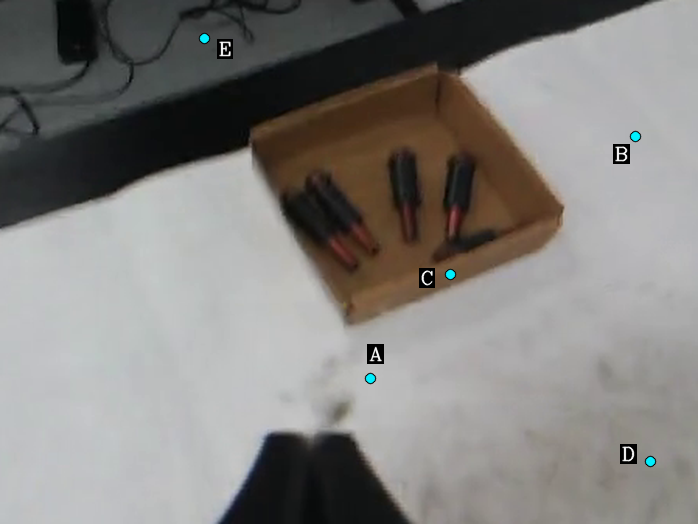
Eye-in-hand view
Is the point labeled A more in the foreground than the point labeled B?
Yep.
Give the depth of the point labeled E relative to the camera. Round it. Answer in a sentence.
Judging by eye, the point labeled E is 179 centimeters from the camera.
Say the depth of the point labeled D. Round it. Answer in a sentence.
Looking through the camera, the point labeled D is about 47 centimeters away.
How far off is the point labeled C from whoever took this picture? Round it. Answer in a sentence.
Measured from the camera, the point labeled C is 51 centimeters away.
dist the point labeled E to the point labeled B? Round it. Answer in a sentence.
The vector from the point labeled E to the point labeled B has a length of 137 centimeters.
